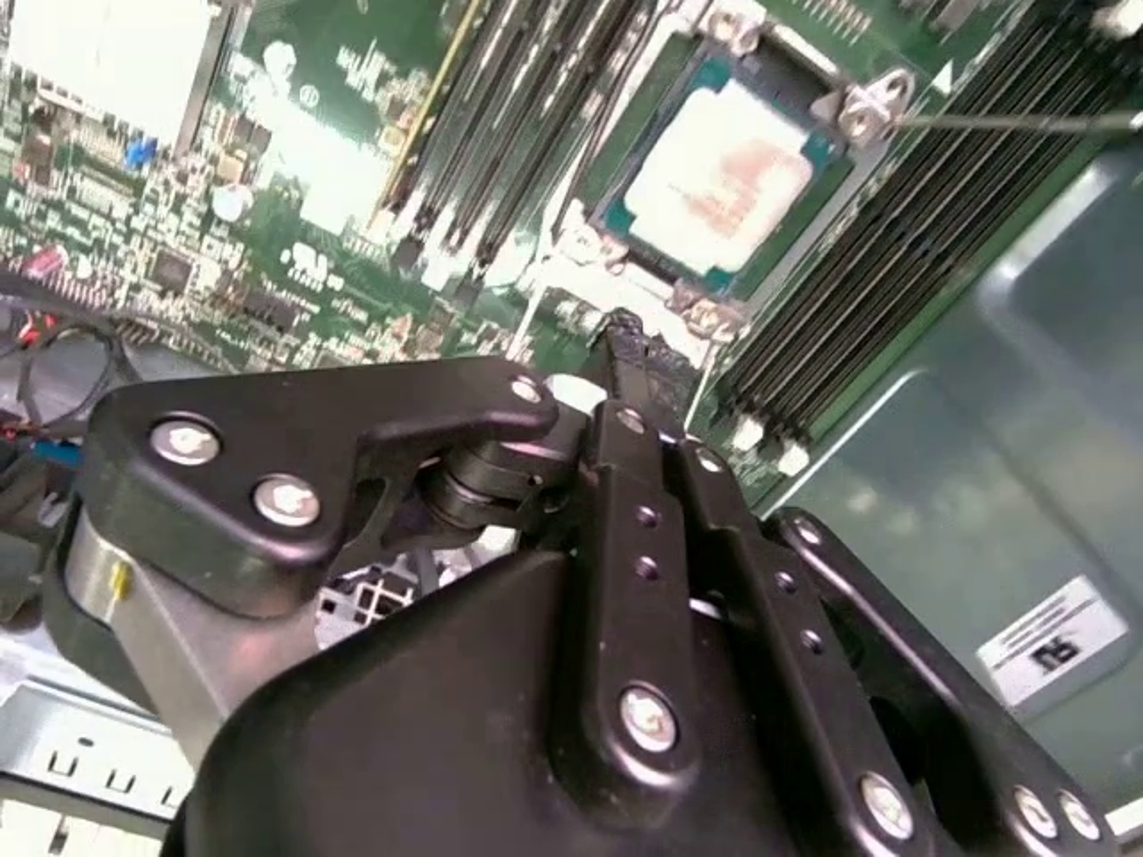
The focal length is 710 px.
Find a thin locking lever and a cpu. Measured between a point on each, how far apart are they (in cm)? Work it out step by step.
Thin locking lever: pixel (1011, 120), depth ≈ 19.6 cm
Cpu: pixel (725, 175), depth ≈ 20.0 cm
Difference across the image ≈ 8.1 cm
Depth difference = 20.0 - 19.6 = 0.4 cm
Straight-line distance = sqrt(difference across the image^2 + depth difference^2) = sqrt(8.1^2 + 0.4^2) = 8.1 cm
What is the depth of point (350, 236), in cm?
22.0
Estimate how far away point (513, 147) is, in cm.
20.2
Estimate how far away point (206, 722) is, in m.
0.062
